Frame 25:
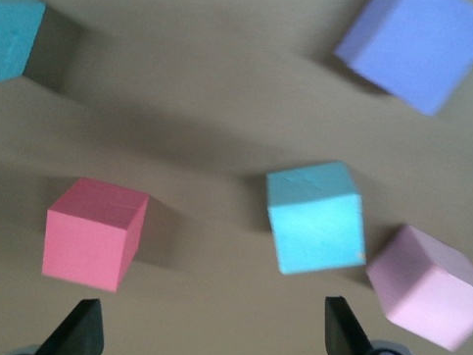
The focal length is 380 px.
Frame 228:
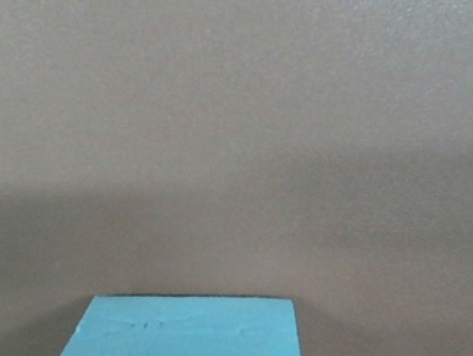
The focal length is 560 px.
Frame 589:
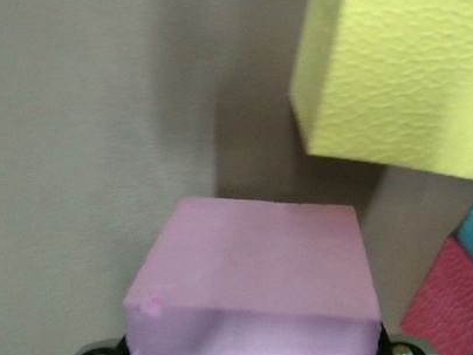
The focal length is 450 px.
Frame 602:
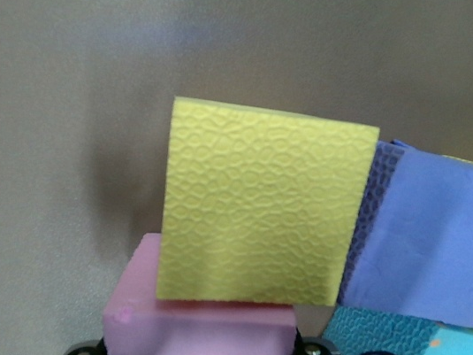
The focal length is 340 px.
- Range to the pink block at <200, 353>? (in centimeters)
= 10.3
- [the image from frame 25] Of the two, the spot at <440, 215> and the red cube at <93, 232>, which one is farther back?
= spot at <440, 215>
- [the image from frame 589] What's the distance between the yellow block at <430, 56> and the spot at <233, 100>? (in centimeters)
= 9.3
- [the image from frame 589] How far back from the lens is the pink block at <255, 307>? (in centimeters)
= 10.6
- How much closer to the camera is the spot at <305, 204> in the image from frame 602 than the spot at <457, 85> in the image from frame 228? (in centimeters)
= 6.9
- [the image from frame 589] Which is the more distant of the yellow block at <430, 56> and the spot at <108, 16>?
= spot at <108, 16>
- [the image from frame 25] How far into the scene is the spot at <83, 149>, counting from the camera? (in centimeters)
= 31.3
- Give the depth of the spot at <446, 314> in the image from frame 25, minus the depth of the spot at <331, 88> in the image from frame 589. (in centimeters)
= 17.3
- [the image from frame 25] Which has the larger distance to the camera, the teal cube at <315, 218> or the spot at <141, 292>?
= spot at <141, 292>
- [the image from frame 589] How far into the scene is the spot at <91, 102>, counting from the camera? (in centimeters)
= 19.3
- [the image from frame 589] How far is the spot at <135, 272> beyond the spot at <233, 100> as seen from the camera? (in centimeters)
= 4.1
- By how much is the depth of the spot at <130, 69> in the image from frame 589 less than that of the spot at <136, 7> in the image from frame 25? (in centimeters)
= 7.8
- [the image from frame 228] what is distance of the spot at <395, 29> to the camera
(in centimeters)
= 16.4
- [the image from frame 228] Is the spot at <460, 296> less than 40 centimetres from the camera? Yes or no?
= yes
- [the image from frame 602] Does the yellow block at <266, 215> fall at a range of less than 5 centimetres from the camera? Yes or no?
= no
